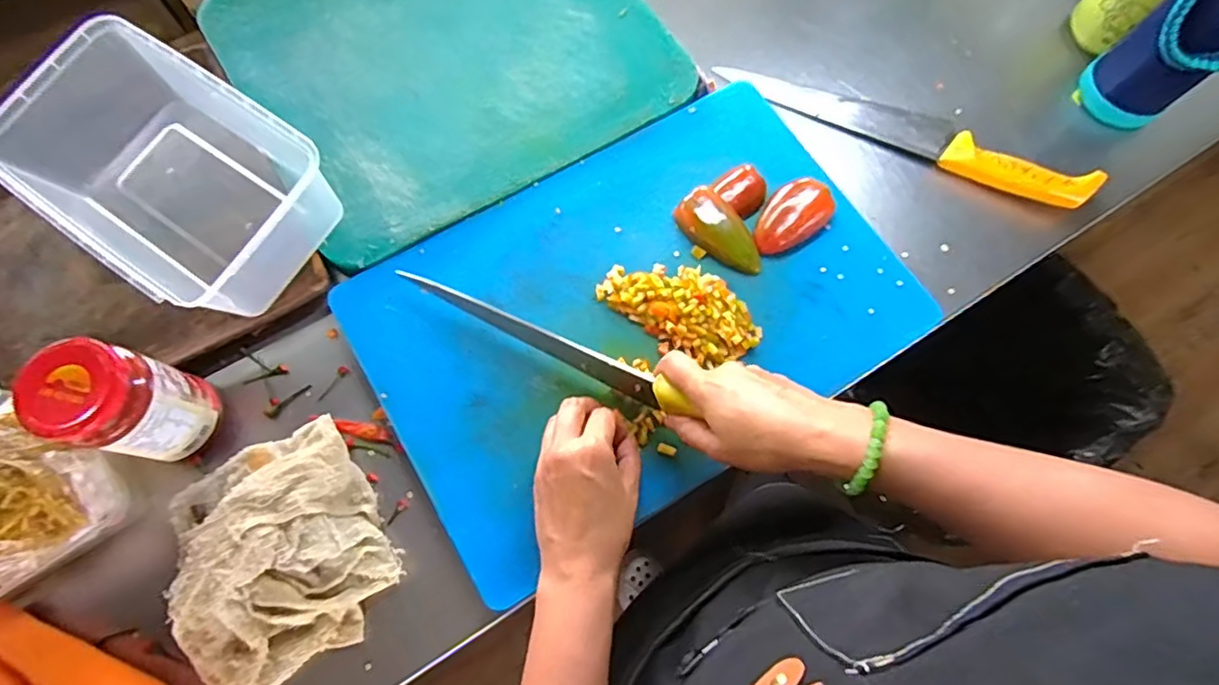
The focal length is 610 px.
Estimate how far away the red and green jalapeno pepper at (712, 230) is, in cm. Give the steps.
Endpoints: (682, 200), (761, 270)
Physical size ≈ 9.4 cm
Size in the image = √((761 - 682)² + (270 - 200)²) = 106 px
Depth = focal length × physical size / size in the image = 610 × 9.4 / 106 = 54.1 cm
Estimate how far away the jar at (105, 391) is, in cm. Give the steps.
Endpoints: (13, 379), (221, 417)
Physical size ≈ 15.2 cm
Size in the image = √((221 - 13)² + (417 - 379)²) = 211 px
Depth = focal length × physical size / size in the image = 610 × 15.2 / 211 = 43.9 cm
